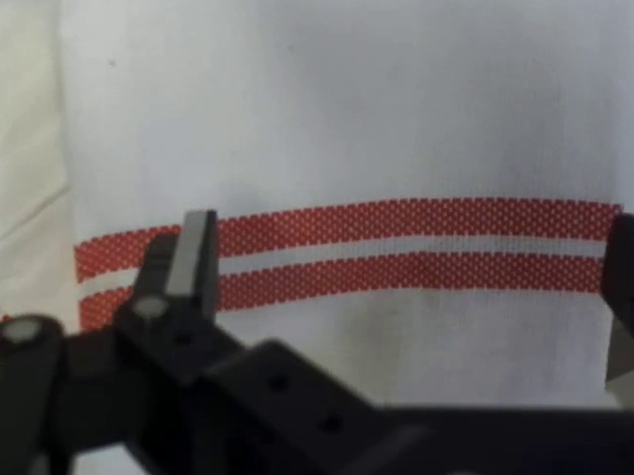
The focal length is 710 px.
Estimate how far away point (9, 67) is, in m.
0.194
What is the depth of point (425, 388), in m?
0.204
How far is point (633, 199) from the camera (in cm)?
22.7
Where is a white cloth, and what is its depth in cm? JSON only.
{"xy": [357, 103], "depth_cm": 19.3}
